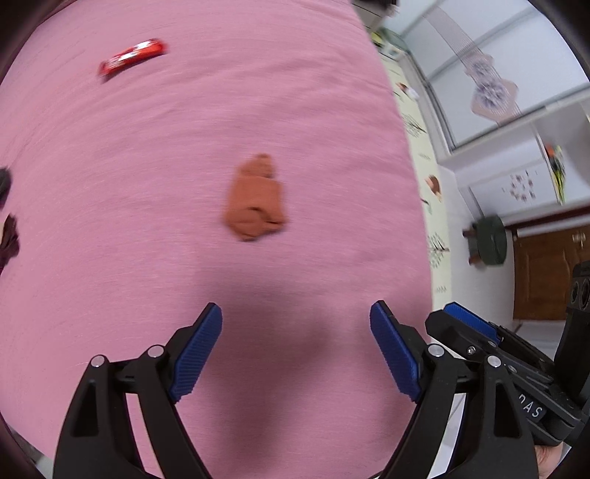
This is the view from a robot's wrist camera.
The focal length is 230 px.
- What's the distance from my viewpoint to point (191, 172)?
- 21 centimeters.
- What's the distance from my viewpoint to point (282, 223)?
- 21 centimeters.
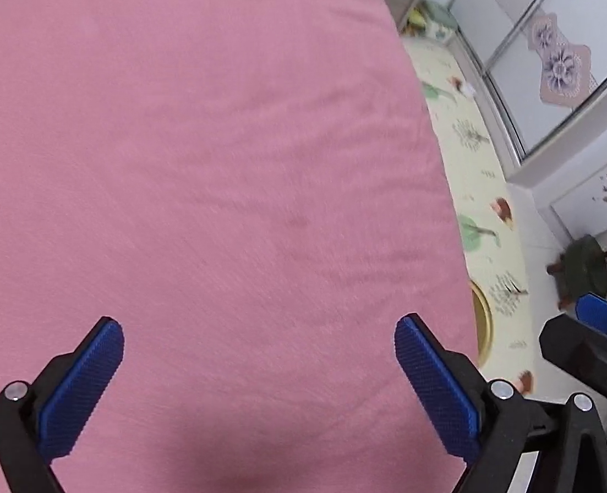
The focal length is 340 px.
- What's the distance from my viewpoint to point (249, 268)?
- 42 centimeters.
- What's the distance from my viewpoint to point (383, 414)?
- 39 centimeters.
